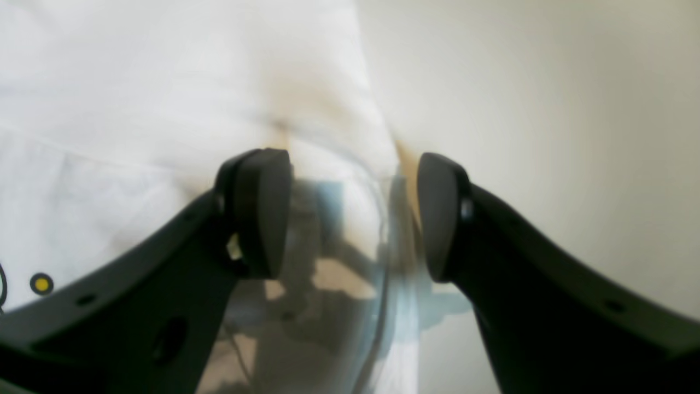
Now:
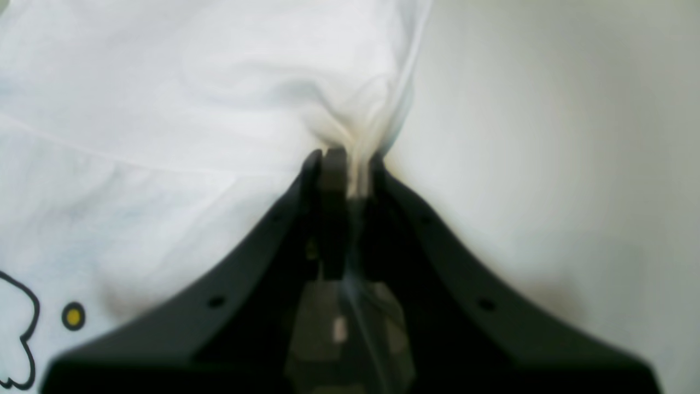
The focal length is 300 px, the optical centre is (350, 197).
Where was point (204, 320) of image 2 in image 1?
on the gripper
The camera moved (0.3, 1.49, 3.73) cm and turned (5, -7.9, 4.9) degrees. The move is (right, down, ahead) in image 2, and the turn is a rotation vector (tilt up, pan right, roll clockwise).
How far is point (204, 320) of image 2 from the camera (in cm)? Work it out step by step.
Match in image 1: it moves with the camera, so can't triangulate
Depth ≈ 5.2 cm
